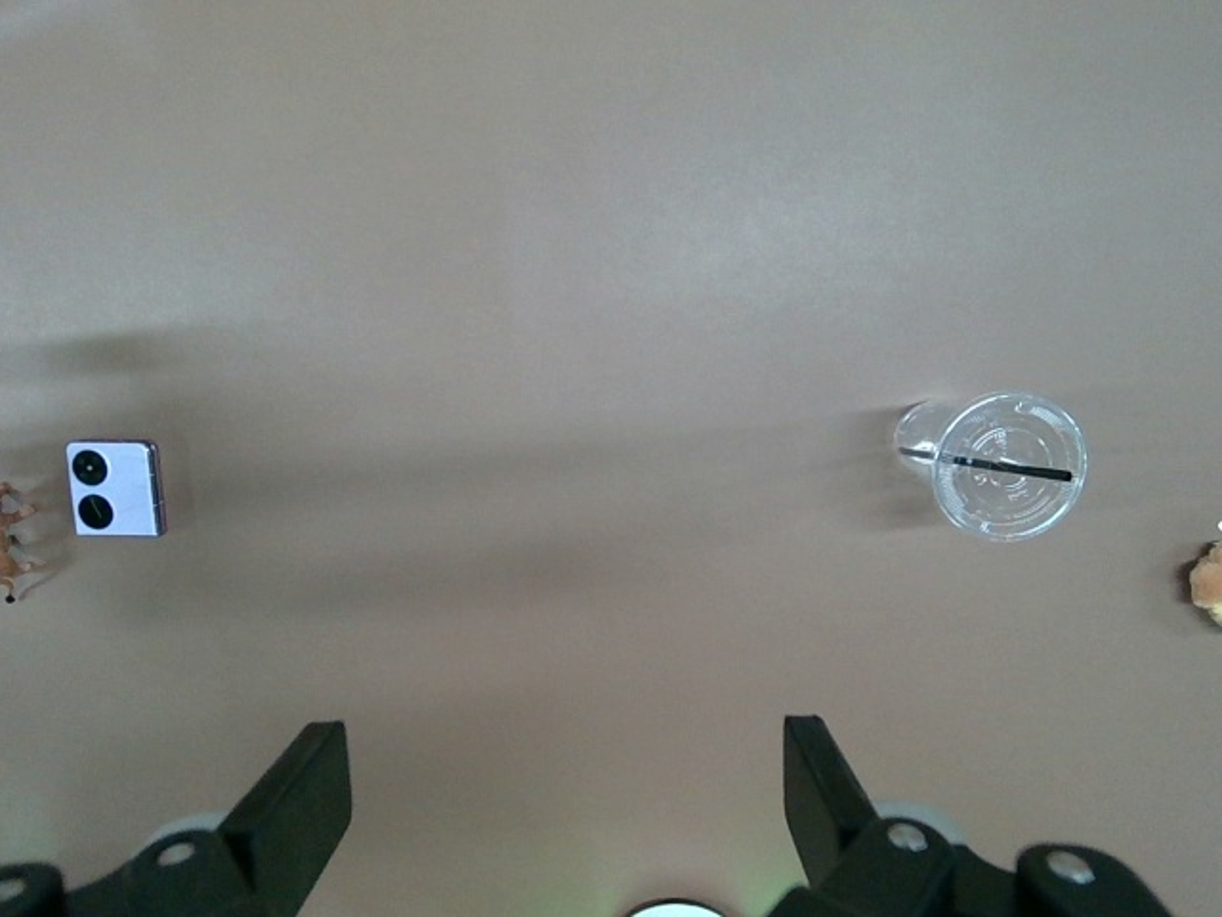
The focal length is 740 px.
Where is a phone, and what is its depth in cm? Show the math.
Position in the image: (111, 472)
Opposite edges: (114, 442), (118, 535)
Span in the image = √((118 - 114)² + (535 - 442)²) = 93 px
Real span ≈ 8.5 cm
Depth = focal length × real span / span in the image = 740 × 8.5 / 93 = 67.6 cm
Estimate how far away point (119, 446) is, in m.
0.644
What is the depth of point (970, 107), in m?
0.566
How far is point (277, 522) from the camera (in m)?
0.663
